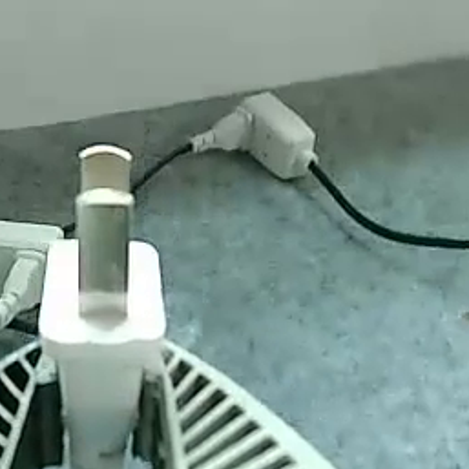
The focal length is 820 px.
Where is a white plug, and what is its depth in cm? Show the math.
Location: (263, 126)
Opposite edges: (221, 119), (314, 147)
Span in pixels = sqrt((314 - 221)**2 + (147 - 119)**2) = 97 px
True span ~ 5.6 cm
Depth = focal length * true span / span in pixels = 820 * 5.6 / 97 = 47.3 cm
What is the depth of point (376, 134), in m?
0.518
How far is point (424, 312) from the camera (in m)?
0.383
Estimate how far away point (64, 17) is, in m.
0.458
